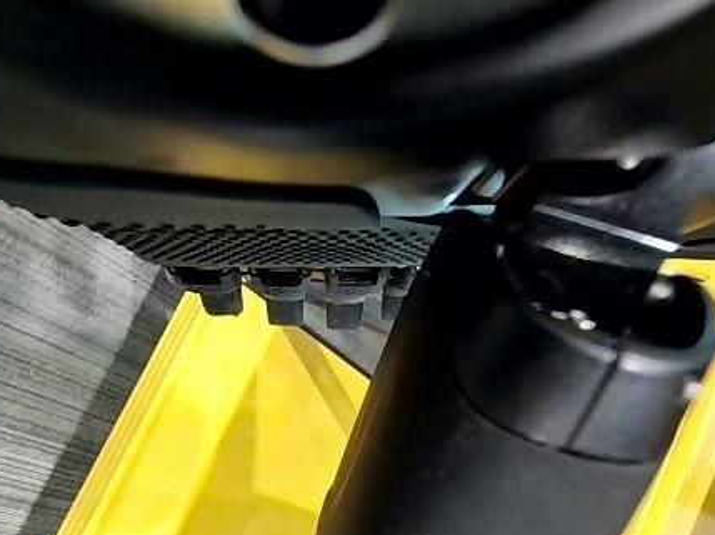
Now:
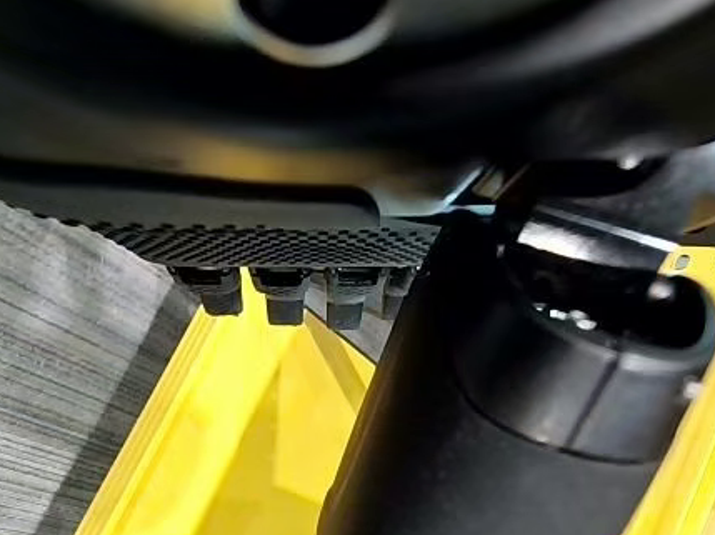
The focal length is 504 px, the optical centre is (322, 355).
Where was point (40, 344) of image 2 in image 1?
[13, 353]
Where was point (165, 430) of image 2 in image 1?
[142, 440]
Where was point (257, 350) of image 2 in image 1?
[234, 357]
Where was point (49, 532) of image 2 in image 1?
out of view
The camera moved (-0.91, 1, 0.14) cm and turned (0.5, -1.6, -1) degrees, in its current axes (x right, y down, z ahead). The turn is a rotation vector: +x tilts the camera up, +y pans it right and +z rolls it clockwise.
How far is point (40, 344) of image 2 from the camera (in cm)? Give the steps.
Match in image 1: (13, 353)
Lens distortion: small
Without the rotation = (13, 353) rotated by (-0.5, 1.6, 1) degrees = (32, 352)
Disparity in x = 32 - 40 = -8 px, too small to triangulate
Depth by eye ≈ 55.6 cm
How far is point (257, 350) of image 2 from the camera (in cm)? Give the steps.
Match in image 1: (234, 357)
Lens distortion: small
Without the rotation = (234, 357) rotated by (-0.5, 1.6, 1) degrees = (248, 360)
Disparity in y = 360 - 350 = 10 px
Pixels from centre = 360 - 355 = 5 px
Depth = (focal length * move down - pixels from centre * move ahead) / disparity = (504 * 1 - 5 * 0.14) / 10 = (504 - 0.7) / 10 = 503.3 / 10 = 50.3 cm
